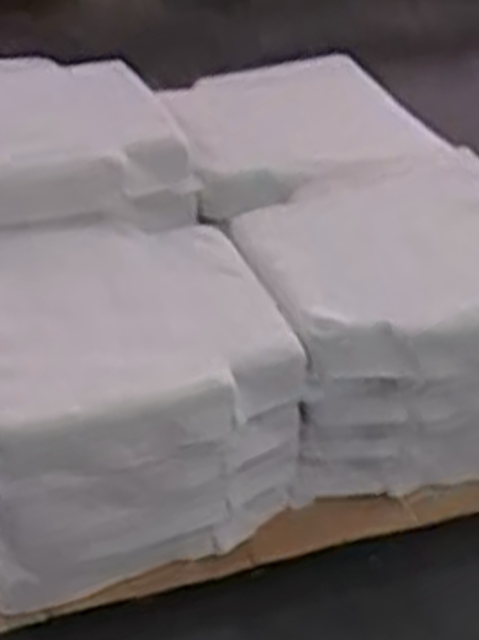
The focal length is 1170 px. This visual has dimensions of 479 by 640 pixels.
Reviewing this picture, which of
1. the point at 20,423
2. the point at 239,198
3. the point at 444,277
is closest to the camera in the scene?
the point at 20,423

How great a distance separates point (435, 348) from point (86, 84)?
891mm

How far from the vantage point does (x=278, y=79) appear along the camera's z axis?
2493 mm

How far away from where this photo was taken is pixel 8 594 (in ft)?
5.523

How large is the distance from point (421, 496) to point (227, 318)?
468 millimetres

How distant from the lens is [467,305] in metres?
1.812

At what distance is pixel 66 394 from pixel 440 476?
658 millimetres

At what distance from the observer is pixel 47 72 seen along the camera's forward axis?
229.0cm

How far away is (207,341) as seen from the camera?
5.532ft

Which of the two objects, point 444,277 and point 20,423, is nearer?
point 20,423

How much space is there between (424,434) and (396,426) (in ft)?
0.153

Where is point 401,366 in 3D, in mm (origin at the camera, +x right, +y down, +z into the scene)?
(250, 72, 1808)

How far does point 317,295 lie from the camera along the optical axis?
1.846m

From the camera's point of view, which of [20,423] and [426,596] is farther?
[426,596]

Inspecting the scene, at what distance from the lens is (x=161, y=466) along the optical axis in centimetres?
167.1

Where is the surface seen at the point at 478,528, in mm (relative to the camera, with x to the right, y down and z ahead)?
(401, 350, 1942)

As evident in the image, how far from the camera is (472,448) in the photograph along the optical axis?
1.885 metres

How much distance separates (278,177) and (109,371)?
0.648 metres

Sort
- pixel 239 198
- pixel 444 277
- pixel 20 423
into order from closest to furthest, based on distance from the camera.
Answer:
pixel 20 423 < pixel 444 277 < pixel 239 198

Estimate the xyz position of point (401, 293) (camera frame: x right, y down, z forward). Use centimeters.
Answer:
(25.1, -4.0, 182.9)

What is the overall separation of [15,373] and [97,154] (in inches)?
22.37

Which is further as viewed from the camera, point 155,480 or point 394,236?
point 394,236

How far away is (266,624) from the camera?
6.145ft
